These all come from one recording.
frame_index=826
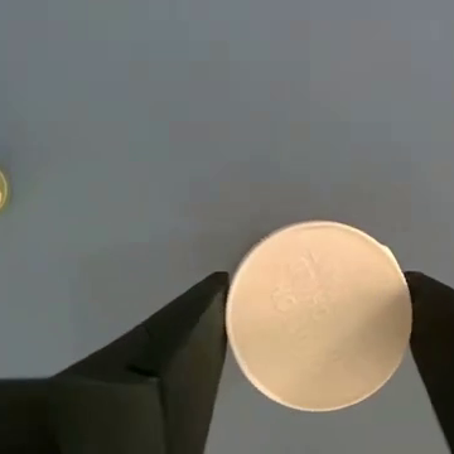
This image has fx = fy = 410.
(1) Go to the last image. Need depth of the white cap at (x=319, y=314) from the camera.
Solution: It's roughly 9.4 centimetres from the lens.
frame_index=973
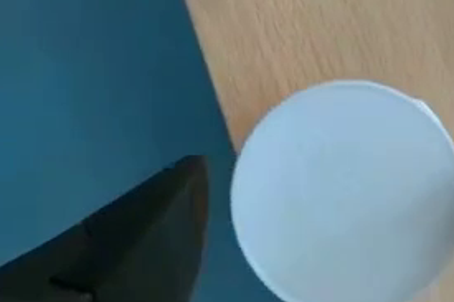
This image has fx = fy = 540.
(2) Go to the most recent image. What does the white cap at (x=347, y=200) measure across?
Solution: 4.5 centimetres
